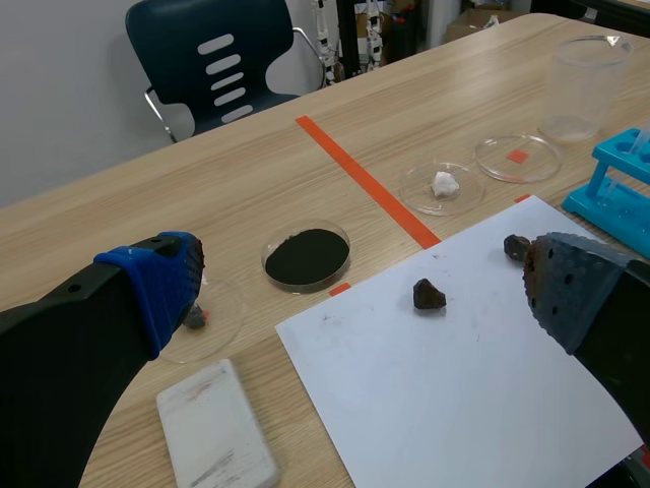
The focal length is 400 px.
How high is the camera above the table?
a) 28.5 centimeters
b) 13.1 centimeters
a
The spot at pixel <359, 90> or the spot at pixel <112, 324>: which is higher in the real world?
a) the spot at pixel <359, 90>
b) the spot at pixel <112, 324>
b
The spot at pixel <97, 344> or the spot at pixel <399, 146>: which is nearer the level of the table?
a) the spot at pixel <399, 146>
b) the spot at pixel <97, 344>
a
